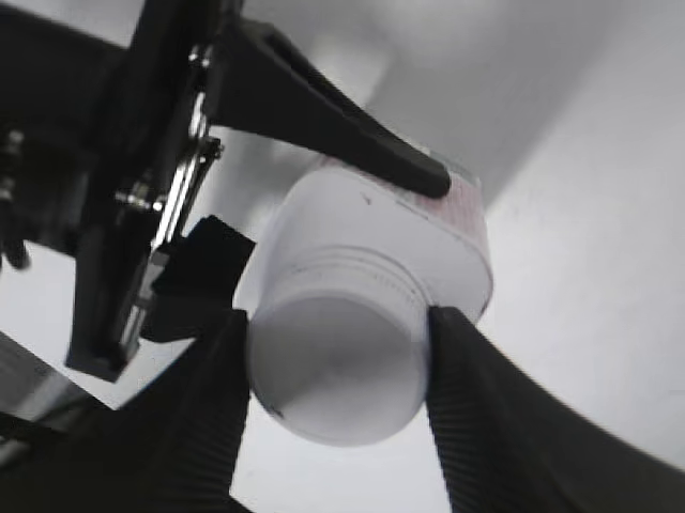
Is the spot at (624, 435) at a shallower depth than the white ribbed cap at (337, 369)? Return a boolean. False
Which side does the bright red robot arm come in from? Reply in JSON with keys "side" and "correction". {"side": "left", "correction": "The arm is black, not bright red."}
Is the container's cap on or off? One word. On
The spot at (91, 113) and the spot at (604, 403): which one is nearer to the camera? The spot at (91, 113)
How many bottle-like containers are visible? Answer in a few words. Just one
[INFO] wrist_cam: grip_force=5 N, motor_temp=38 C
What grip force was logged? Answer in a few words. 5 N
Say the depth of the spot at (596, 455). 66 mm
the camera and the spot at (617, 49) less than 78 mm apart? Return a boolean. False
